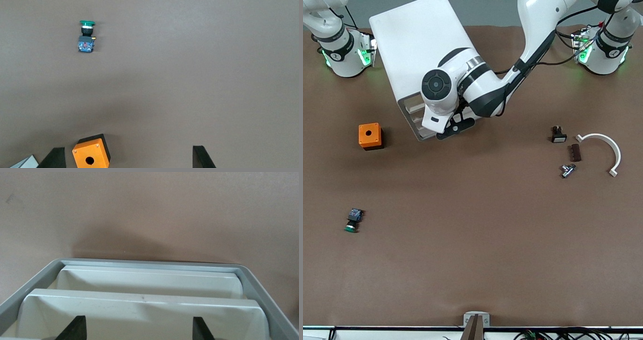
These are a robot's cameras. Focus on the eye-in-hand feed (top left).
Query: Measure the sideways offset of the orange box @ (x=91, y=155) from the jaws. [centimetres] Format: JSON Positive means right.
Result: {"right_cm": -12.0}
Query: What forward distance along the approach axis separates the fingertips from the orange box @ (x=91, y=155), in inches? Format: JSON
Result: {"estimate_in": 14.4}
